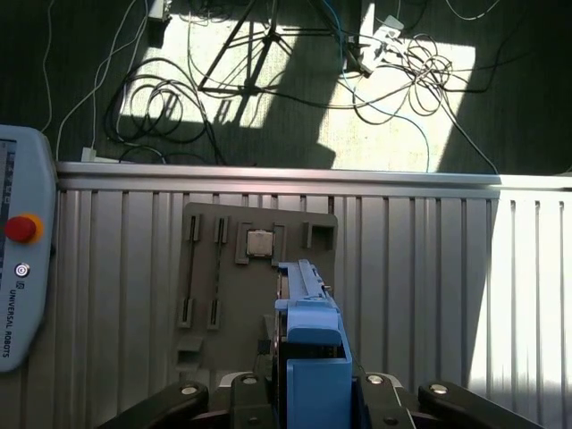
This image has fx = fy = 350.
Not the length, the width: how wide is the processor chip? I need it in centimetres. A rough figure will do. Say it as you would aloud. four centimetres
what depth is the processor chip at
I need it in centimetres. A rough figure will do. Say it as you would aloud. forty-seven centimetres
Distance, the ribbed metal table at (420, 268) to the teach pendant at (21, 268)? I need it in centimetres. A rough figure will do. Say it as you would aloud. fifty-two centimetres
Is the teach pendant farther from the camera than the ribbed metal table, or is it the other way around? the ribbed metal table
